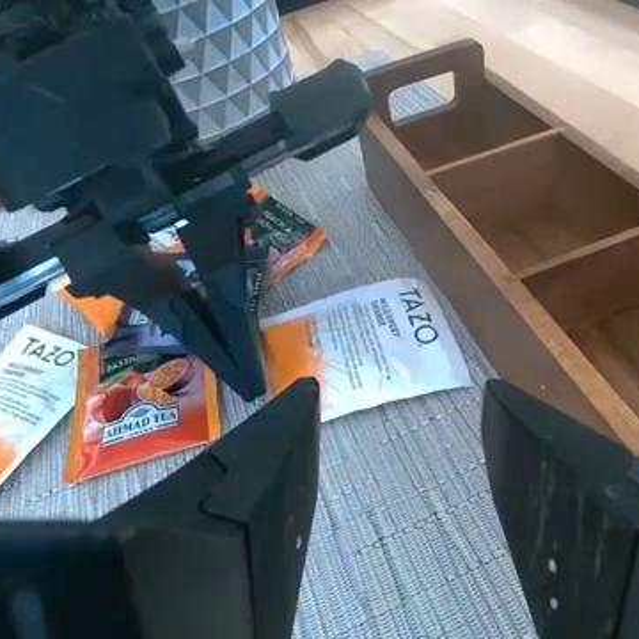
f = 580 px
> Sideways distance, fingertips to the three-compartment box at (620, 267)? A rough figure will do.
Close to 8cm right.
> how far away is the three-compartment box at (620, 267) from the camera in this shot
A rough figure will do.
Estimated at 20cm.
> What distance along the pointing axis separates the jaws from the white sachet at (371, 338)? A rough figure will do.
Roughly 14cm.
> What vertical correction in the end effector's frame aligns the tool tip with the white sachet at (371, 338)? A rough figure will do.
Go 4cm down.
